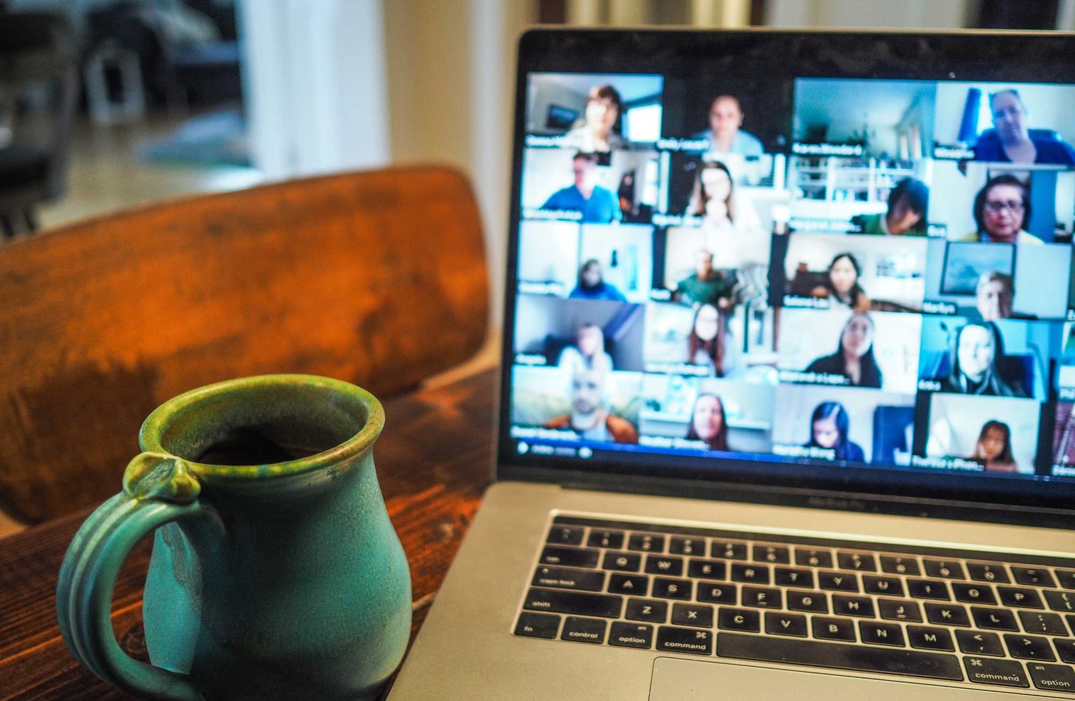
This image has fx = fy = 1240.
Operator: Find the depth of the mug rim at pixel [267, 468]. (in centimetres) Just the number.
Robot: 39.6
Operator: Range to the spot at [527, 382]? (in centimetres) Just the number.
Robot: 58.4
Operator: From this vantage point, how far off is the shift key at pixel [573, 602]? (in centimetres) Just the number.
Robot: 49.7
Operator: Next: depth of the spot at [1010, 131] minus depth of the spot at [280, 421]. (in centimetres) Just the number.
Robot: 7.5
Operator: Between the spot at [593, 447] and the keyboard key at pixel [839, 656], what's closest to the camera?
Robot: keyboard key at pixel [839, 656]
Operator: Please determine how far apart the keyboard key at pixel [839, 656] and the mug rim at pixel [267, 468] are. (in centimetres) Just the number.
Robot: 22.4
